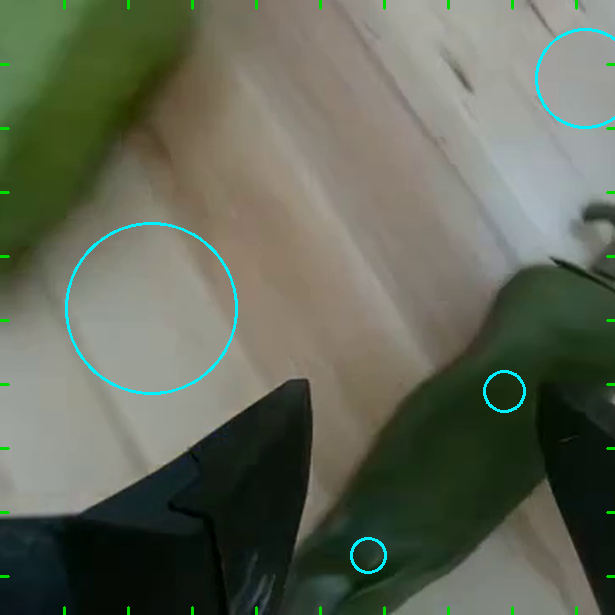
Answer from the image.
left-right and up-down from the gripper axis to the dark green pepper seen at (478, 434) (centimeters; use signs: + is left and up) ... (-1.3, -1.4)
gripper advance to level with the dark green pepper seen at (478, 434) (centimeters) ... 1.1
